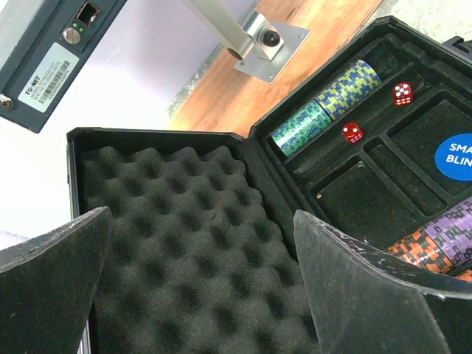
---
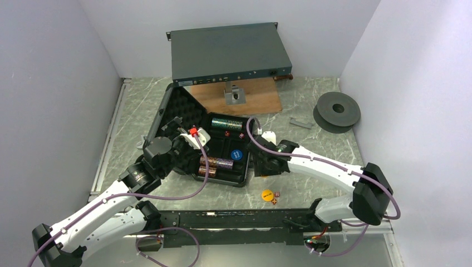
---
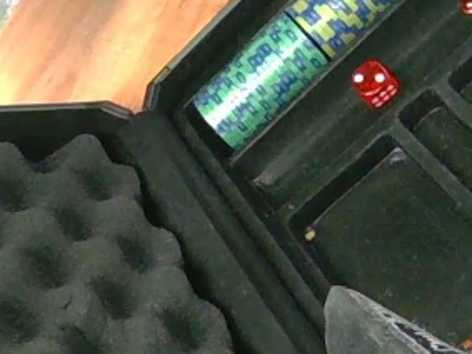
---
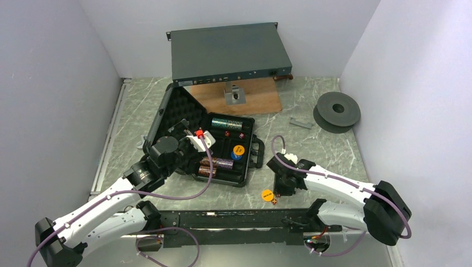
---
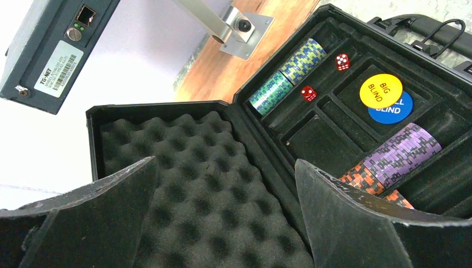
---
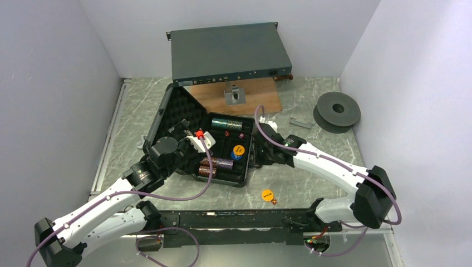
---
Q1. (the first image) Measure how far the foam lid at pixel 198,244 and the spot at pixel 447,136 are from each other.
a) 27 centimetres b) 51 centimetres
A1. a

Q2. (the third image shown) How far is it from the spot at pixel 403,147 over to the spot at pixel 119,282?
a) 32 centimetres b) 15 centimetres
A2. b

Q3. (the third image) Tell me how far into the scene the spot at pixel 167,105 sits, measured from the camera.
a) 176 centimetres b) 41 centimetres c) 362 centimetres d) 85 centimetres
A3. b

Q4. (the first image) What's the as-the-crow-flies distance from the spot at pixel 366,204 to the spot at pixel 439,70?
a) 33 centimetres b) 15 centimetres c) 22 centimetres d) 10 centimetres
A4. b

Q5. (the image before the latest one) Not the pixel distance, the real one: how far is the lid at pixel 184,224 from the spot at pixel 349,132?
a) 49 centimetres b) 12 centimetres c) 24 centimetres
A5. c

